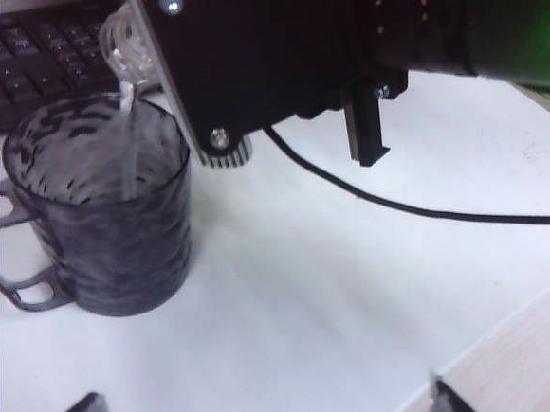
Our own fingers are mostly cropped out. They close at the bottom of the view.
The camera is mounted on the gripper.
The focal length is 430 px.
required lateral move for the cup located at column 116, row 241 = left
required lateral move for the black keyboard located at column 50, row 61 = left
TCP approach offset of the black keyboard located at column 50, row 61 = 0.287 m
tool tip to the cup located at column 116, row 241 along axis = 0.100 m
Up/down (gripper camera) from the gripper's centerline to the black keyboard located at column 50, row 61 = up
